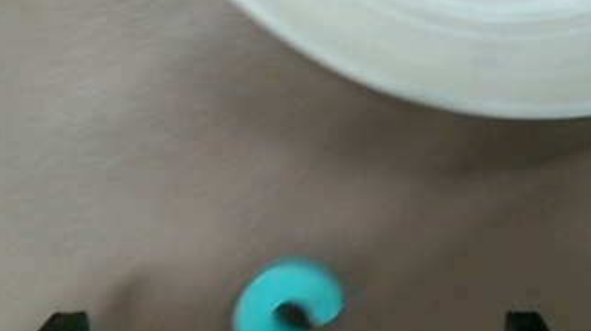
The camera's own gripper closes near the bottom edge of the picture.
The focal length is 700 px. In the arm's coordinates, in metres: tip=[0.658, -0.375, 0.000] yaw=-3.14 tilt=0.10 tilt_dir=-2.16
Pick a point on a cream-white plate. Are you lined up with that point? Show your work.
Cream-white plate: at (483, 56)
Spot straight below the gripper: (299, 318)
Error right in the image ≈ 0.046 m
Error up in the image ≈ 0.063 m
Image right, in the arm's axes = (cos(yaw), sin(yaw)) = (cos(-3.14), sin(-3.14)) = (-1.000, -0.002)
Image up, in the arm's axes = (-sin(yaw), cos(yaw)) = (0.002, -1.000)
Move = error right * image right + error up * image up = 0.046 * (-1.000, -0.002) + 0.063 * (0.002, -1.000) = (-0.046, -0.063) m
New position = tip + move = (0.658, -0.375) + (-0.046, -0.063) = (0.612, -0.438) m
Length of the move = sqrt((-0.046)^2 + (-0.063)^2) = 0.078 m
Lined up (within 0.02 m)? 0.078 >= 0.02, so no
